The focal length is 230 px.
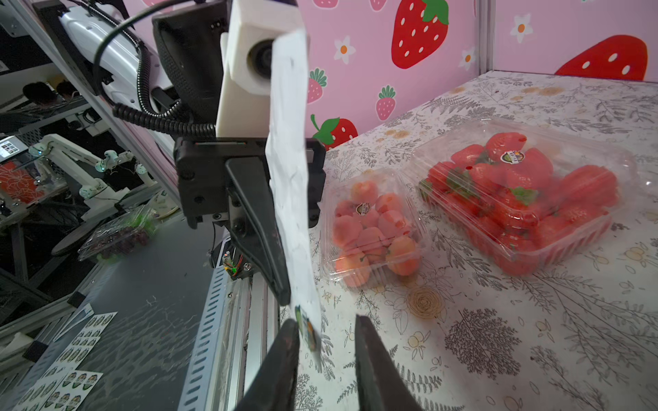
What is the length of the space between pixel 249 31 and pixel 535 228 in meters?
0.283

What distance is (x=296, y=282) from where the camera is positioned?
0.319 feet

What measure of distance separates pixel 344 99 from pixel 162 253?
636 millimetres

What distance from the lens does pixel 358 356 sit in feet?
0.279

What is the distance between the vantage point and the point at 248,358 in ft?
0.973

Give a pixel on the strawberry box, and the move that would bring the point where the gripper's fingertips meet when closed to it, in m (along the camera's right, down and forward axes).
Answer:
(516, 198), offset (0.205, -0.053, 0.152)

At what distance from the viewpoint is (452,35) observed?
683 millimetres

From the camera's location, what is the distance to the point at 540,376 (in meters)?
0.190

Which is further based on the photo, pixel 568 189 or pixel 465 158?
pixel 465 158

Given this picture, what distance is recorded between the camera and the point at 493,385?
0.196m

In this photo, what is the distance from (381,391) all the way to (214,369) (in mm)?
329

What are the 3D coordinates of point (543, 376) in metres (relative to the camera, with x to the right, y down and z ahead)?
(0.180, 0.135, 0.190)

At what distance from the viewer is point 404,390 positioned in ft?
0.201

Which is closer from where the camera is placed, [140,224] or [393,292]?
[393,292]

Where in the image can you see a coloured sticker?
(306, 328)

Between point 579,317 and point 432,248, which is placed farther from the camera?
point 432,248

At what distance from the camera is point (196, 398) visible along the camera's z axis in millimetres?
280

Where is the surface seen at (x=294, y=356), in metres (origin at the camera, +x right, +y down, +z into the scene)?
(-0.011, 0.051, 0.082)

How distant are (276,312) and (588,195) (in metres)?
0.384
